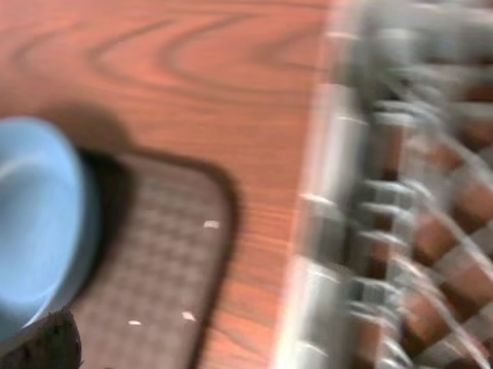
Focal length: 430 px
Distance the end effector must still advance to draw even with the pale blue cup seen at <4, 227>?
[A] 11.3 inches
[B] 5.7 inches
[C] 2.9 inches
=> A
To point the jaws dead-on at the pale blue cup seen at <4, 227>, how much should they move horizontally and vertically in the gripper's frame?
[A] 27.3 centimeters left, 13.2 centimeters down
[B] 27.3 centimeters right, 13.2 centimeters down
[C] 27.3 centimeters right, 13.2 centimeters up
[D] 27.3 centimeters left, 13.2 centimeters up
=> A
